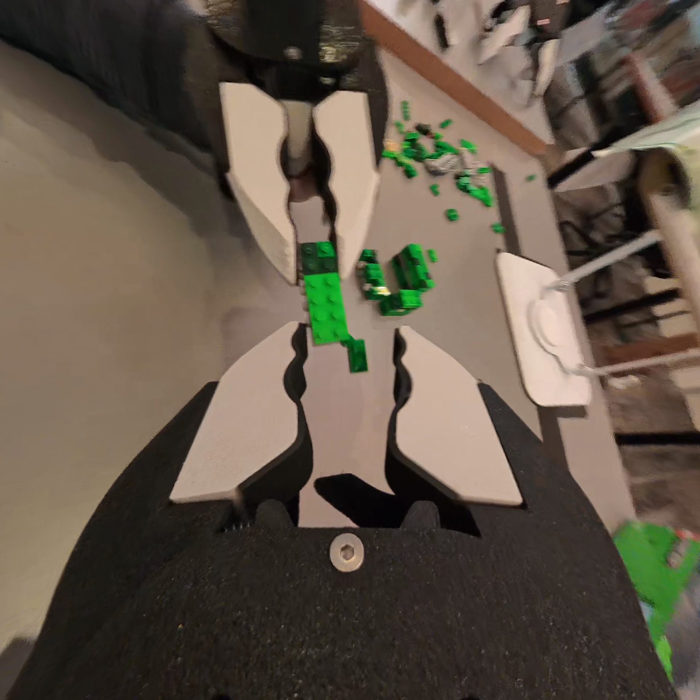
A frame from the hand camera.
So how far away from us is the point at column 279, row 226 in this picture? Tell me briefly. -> The camera sees the point at column 279, row 226 at a depth of 5.2 inches.
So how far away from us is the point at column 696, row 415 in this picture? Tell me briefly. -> The camera sees the point at column 696, row 415 at a depth of 102.1 inches.
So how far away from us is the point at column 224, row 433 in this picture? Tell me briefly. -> The camera sees the point at column 224, row 433 at a depth of 2.9 inches.
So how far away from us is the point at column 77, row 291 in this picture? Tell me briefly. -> The camera sees the point at column 77, row 291 at a depth of 7.1 inches.
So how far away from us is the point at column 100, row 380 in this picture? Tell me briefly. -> The camera sees the point at column 100, row 380 at a depth of 6.8 inches.
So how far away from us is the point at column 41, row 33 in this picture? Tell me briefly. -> The camera sees the point at column 41, row 33 at a depth of 7.3 inches.
